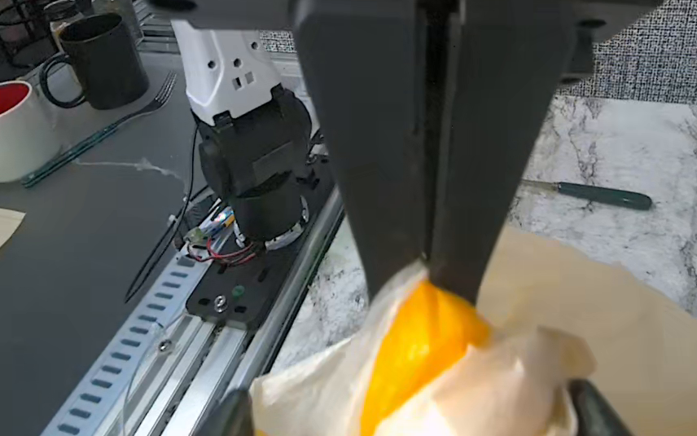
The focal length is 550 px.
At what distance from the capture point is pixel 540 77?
73 mm

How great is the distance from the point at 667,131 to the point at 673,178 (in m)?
0.076

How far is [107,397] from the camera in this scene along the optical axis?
1.531 feet

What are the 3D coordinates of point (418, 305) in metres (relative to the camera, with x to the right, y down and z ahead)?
(0.013, 0.014, 0.100)

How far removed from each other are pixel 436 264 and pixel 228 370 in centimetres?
38.9

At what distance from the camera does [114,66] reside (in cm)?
72.1

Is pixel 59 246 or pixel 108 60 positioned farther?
pixel 108 60

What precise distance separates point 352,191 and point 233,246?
45.9 cm

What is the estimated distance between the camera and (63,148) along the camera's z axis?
0.703 meters

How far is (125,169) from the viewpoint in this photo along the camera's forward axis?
670 mm

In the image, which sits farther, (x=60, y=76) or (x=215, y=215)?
(x=60, y=76)

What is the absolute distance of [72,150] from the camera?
0.698 metres

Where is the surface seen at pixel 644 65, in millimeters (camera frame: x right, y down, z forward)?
(377, -179, 637)

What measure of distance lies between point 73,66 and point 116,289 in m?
0.334

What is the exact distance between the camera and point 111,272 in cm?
55.6

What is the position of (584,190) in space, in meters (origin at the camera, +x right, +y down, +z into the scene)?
(0.231, -0.026, 0.515)

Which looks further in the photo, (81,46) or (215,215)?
(81,46)

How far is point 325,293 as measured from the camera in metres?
0.498

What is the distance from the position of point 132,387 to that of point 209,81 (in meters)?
0.226

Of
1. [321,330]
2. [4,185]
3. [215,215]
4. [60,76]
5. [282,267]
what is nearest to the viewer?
[321,330]

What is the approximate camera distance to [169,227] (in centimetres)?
58.2

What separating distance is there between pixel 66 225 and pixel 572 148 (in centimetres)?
54.0

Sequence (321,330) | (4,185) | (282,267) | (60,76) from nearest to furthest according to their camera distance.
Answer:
(321,330), (282,267), (4,185), (60,76)
